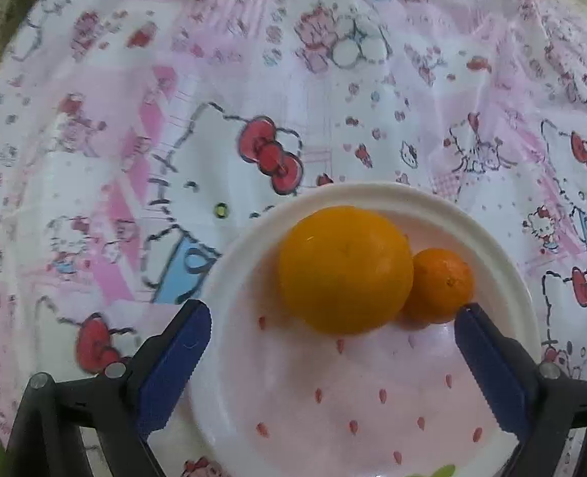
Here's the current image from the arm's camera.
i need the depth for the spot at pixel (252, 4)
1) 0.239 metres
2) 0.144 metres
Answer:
1
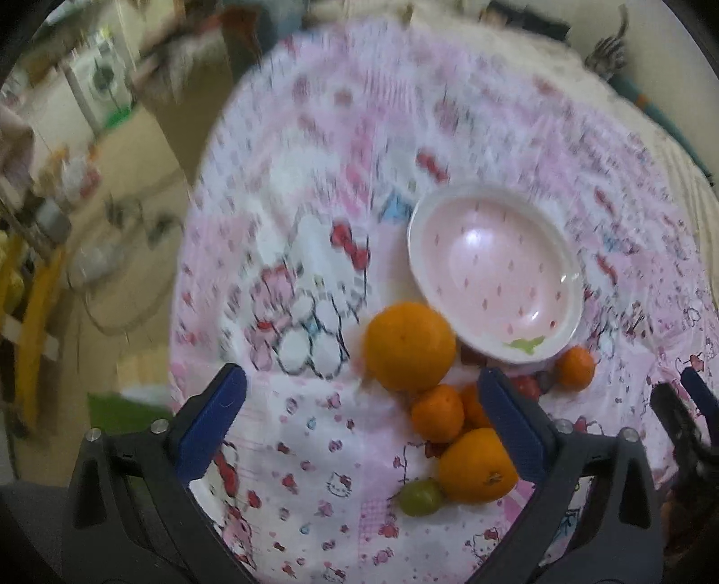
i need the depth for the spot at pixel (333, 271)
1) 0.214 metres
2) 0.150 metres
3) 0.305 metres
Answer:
1
